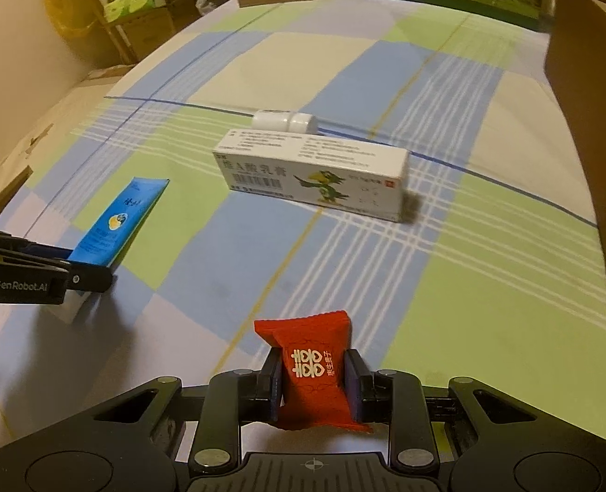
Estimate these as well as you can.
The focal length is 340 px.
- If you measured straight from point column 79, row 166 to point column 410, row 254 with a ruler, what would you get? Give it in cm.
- Close to 35.5 centimeters.
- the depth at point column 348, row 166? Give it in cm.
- Approximately 18.6 centimeters.
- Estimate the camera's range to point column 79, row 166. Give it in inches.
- Looks like 12.9 inches.
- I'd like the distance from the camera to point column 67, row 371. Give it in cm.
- About 19.1 centimeters from the camera.
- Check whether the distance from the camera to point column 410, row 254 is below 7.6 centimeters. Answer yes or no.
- no
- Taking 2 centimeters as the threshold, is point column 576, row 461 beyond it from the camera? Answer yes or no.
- yes
